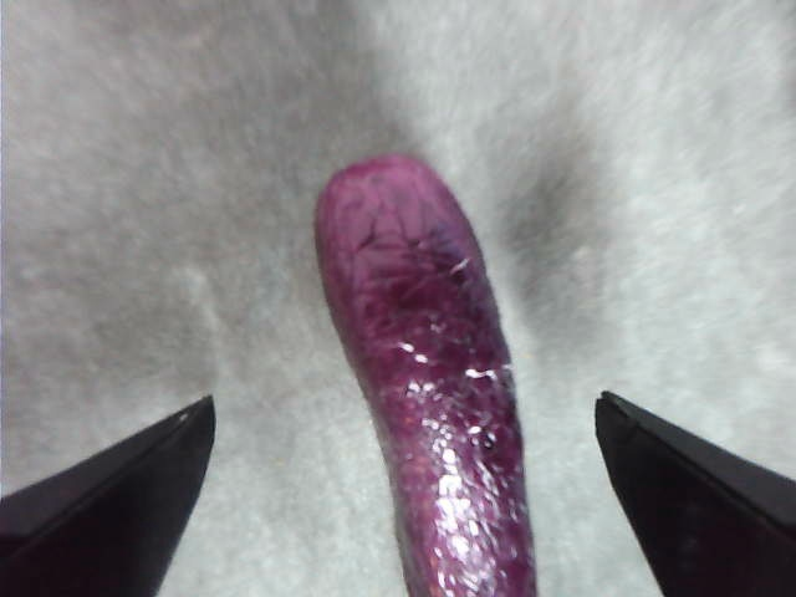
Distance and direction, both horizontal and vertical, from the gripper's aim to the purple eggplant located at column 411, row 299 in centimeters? right 0.1 cm / up 2.8 cm
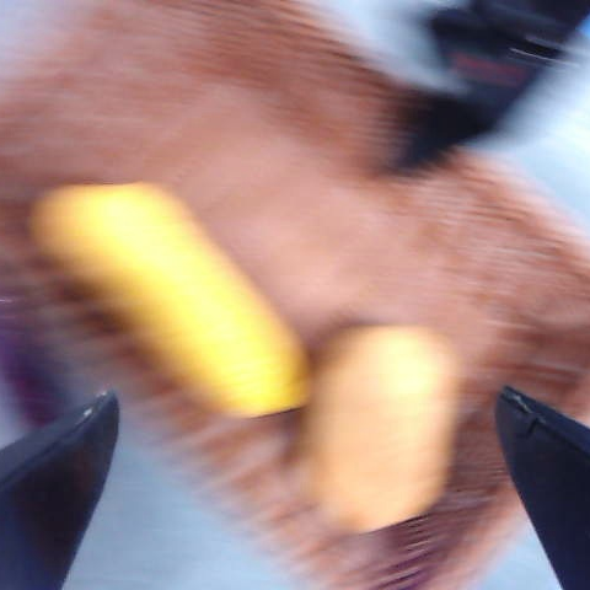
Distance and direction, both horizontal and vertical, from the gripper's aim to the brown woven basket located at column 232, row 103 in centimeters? left 4.7 cm / up 6.2 cm
